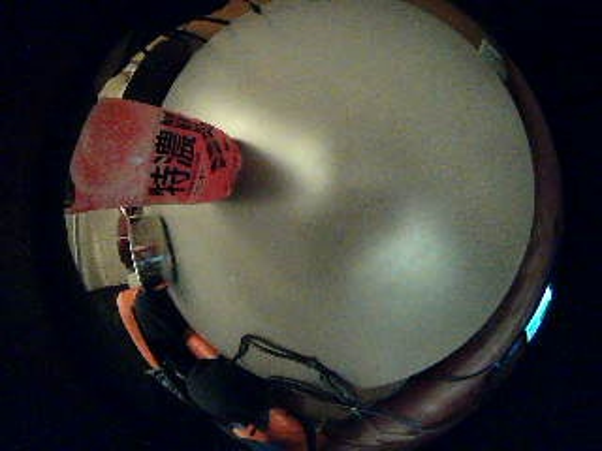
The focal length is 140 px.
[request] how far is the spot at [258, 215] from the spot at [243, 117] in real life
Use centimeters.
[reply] 7.5 cm
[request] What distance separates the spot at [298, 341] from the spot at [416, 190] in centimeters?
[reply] 15.1 cm
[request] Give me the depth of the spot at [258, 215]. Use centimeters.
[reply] 9.4 cm
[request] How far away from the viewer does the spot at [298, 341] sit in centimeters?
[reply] 10.4 cm
